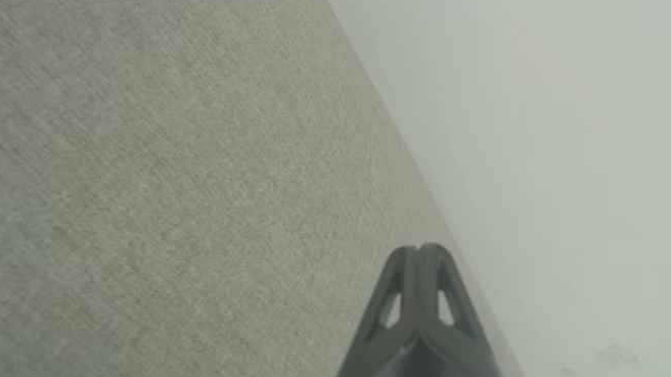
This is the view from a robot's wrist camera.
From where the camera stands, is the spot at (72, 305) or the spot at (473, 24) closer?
The closer one is the spot at (72, 305).
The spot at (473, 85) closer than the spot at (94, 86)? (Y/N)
N
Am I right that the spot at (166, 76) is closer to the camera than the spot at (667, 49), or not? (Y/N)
Y
